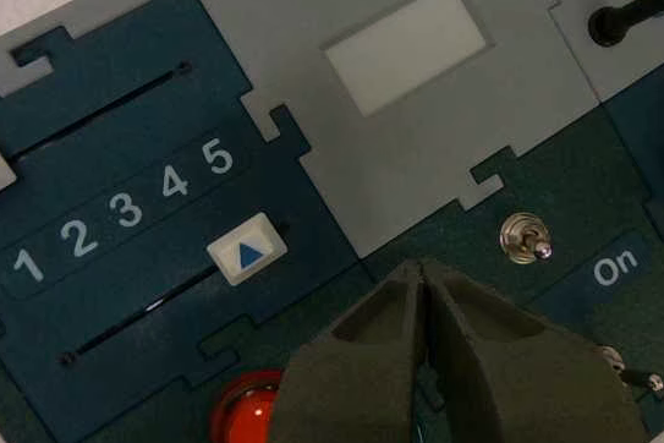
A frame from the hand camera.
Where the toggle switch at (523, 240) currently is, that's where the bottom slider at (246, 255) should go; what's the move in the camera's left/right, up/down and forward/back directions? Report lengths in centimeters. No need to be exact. 8 centimeters right, 0 centimeters up, 3 centimeters forward
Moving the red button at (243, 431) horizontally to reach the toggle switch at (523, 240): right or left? Right
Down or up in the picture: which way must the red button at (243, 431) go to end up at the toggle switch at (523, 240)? Up
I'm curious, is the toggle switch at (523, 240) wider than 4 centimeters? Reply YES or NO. NO
